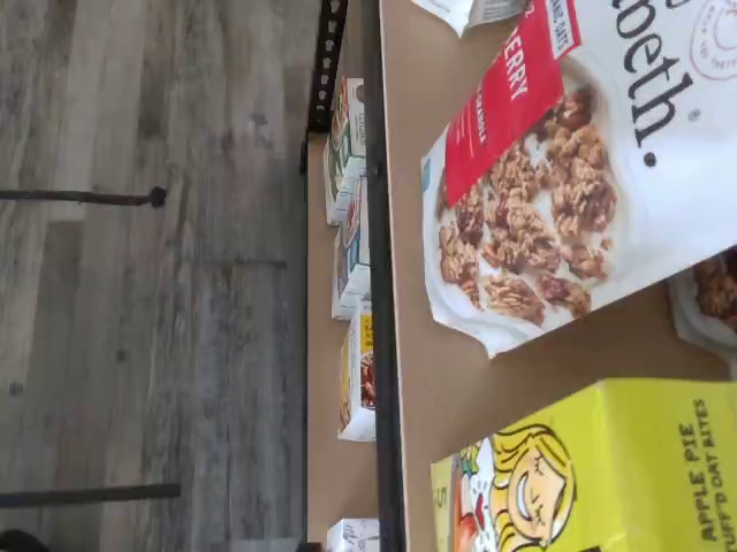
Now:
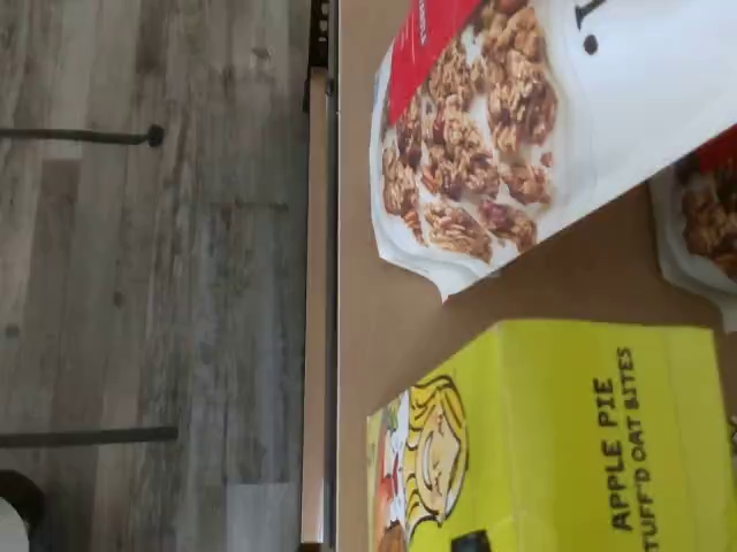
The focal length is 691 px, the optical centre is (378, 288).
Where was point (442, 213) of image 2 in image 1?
[501, 284]
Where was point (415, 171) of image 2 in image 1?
[476, 248]
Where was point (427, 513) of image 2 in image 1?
[527, 540]
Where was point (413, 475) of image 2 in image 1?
[506, 510]
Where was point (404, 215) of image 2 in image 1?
[462, 284]
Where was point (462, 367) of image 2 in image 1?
[560, 417]
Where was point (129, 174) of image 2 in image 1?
[132, 234]
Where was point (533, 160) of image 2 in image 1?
[593, 244]
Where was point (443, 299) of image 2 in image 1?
[491, 357]
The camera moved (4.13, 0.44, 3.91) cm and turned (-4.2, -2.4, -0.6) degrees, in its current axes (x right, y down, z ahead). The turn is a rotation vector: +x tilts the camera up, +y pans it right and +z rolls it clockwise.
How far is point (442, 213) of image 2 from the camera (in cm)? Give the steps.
Same point in image 1: (501, 284)
Lens distortion: small
With the camera's turn undone = (501, 284) rotated by (4.2, 2.4, 0.6) degrees = (532, 234)
Shift in x = 532 − 442 = 90 px
Pixels from centre = 532 − 378 = 154 px
Depth = (focal length × move right − pixels from centre × move ahead) / shift = (691 × 4.13 − 154 × 3.91) / 90 = (2853.83 − 602.14) / 90 = 2251.69 / 90 = 25.0 cm
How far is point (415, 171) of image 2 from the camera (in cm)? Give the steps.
Same point in image 1: (476, 248)
Lens distortion: small
With the camera's turn undone = (476, 248) rotated by (4.2, 2.4, 0.6) degrees = (507, 198)
Shift in x = 507 − 415 = 92 px
Pixels from centre = 507 − 378 = 129 px
Depth = (focal length × move right − pixels from centre × move ahead) / shift = (691 × 4.13 − 129 × 3.91) / 92 = (2853.83 − 504.39) / 92 = 2349.44 / 92 = 25.5 cm
